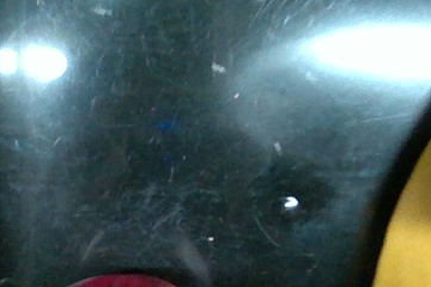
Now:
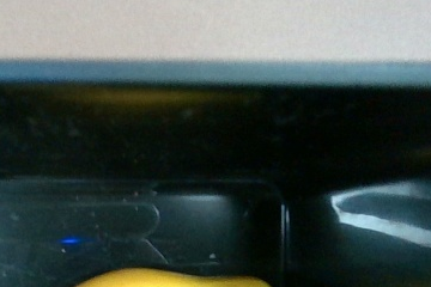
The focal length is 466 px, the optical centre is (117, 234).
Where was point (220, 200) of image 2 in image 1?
out of view
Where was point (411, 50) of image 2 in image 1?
out of view
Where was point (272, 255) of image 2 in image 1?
out of view
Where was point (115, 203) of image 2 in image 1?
out of view
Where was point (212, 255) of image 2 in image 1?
out of view
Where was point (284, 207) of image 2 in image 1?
out of view
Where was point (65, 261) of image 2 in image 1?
out of view
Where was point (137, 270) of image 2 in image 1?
out of view
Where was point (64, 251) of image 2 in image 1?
out of view
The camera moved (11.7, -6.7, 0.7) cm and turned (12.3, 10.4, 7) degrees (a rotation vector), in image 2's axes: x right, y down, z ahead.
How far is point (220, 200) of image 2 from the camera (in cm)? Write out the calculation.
Match in image 1: out of view, so can't triangulate
Depth by eye ≈ 17.1 cm
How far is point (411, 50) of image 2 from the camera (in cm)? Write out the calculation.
Match in image 1: out of view, so can't triangulate
Depth by eye ≈ 17.3 cm
